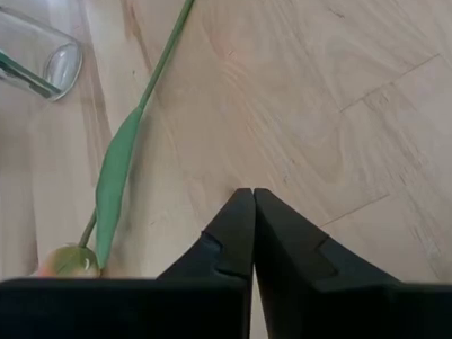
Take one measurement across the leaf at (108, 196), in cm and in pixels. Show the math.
Actual size ≈ 8.6 cm
Edges: (97, 251), (126, 118)
Size in pixels = √((126 - 97)² + (251 - 118)²) = 136 px
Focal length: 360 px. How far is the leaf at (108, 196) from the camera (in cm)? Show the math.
Distance = focal length · actual size / size in pixels = 360 · 8.6 / 136 = 22.8 cm
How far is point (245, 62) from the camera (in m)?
0.21
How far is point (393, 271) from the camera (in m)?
0.15
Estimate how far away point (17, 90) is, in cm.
35.7
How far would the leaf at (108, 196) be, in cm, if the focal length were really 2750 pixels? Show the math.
Distance = focal length · actual size / size in pixels = 2750 · 8.6 / 136 = 173.9 cm
